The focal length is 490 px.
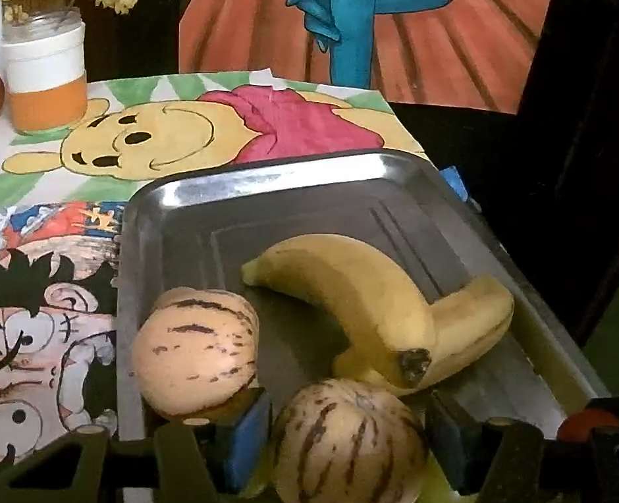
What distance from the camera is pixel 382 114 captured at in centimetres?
47.8

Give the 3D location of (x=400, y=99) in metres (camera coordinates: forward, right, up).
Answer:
(0.786, 0.149, 0.258)

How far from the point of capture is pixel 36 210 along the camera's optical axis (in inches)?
11.49

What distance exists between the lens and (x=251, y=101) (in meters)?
0.46

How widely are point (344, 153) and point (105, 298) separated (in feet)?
0.62

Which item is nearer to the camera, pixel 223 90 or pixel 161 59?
pixel 223 90

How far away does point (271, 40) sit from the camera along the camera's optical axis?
27.56 inches

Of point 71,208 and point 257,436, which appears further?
point 71,208

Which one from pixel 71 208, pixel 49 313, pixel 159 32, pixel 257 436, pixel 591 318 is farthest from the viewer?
pixel 591 318

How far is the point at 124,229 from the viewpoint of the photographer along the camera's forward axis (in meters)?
0.27

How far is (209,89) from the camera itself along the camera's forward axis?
473 millimetres

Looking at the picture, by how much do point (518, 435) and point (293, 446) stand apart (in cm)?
6.2

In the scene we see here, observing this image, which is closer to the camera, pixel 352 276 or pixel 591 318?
pixel 352 276

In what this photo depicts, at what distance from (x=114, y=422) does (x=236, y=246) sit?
0.413 ft

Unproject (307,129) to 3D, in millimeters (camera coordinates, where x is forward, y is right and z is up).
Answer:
(423, -3, 108)

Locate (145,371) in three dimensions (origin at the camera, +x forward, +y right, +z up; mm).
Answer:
(163, -59, -42)

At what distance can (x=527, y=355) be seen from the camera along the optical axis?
0.22 m

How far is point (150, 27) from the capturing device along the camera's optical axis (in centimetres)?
65.8

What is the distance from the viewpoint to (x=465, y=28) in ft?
2.35

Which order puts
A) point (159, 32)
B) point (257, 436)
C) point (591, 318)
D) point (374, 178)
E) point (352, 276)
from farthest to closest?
point (591, 318)
point (159, 32)
point (374, 178)
point (352, 276)
point (257, 436)

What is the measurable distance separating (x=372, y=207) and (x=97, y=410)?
0.674 ft

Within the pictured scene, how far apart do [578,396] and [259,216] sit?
209mm

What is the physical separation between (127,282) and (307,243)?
0.307 ft
